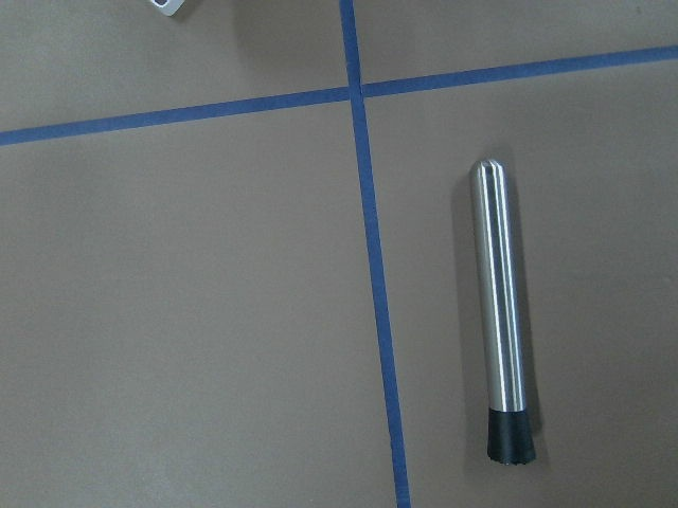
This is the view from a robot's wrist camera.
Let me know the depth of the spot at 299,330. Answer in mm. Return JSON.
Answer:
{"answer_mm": 362}
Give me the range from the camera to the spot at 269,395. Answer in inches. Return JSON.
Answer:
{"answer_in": 14.4}
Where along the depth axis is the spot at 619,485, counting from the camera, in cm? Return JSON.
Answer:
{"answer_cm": 35.8}
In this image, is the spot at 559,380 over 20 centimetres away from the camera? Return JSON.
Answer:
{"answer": true}
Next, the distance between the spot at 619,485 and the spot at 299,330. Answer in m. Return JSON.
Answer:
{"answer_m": 0.259}
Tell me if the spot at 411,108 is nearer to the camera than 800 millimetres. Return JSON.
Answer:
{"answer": true}
